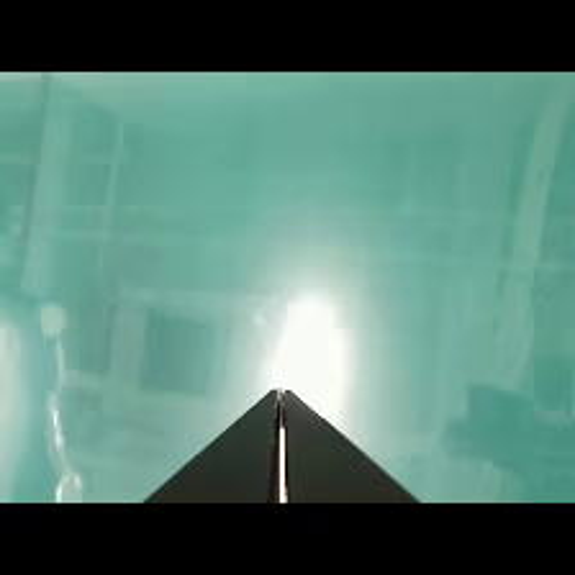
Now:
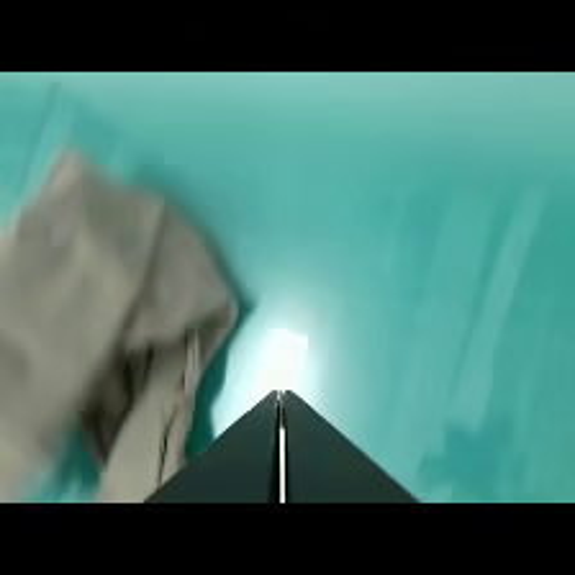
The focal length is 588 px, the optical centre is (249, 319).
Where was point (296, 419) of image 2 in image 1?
on the gripper
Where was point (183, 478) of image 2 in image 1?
on the gripper
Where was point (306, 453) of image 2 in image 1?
on the gripper
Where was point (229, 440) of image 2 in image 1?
on the gripper
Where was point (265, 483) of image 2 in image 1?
on the gripper
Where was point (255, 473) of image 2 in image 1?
on the gripper
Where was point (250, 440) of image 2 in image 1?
on the gripper
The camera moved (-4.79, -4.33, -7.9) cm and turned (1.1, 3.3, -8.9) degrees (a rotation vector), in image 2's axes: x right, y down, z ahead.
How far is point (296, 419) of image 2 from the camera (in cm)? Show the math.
Match in image 1: it moves with the camera, so can't triangulate
Depth ≈ 14.6 cm
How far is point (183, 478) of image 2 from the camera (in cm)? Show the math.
Match in image 1: it moves with the camera, so can't triangulate
Depth ≈ 11.1 cm
